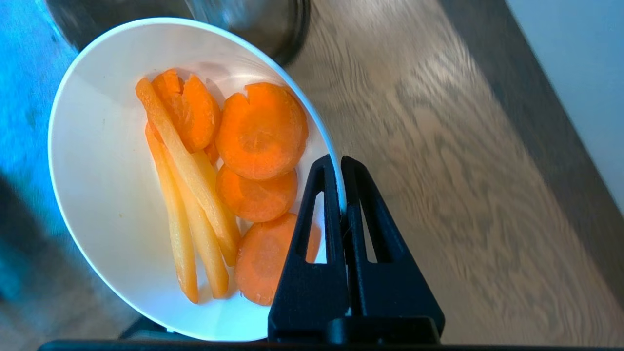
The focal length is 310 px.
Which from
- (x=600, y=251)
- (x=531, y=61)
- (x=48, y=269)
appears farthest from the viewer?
(x=48, y=269)

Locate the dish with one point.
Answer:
(97, 195)

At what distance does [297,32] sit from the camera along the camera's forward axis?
549 millimetres

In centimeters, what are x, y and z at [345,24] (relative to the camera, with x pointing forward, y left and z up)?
(54.7, -5.8, 27.0)

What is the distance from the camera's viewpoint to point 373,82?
1.884 feet

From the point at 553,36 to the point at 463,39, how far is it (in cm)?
17.1

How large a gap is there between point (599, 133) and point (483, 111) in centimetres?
18.4

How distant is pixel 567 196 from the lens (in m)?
0.59

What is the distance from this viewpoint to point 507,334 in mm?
703

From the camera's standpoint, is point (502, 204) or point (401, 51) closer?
point (401, 51)

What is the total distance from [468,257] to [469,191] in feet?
0.49

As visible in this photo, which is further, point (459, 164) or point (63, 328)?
point (63, 328)

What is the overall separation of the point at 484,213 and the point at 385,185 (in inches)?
8.11

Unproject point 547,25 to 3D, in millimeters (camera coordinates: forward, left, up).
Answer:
(370, -284, 183)

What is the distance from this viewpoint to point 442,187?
62.3 cm

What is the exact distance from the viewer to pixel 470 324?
2.331 feet

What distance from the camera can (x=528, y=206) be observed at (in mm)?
608

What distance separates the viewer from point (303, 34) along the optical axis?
558mm
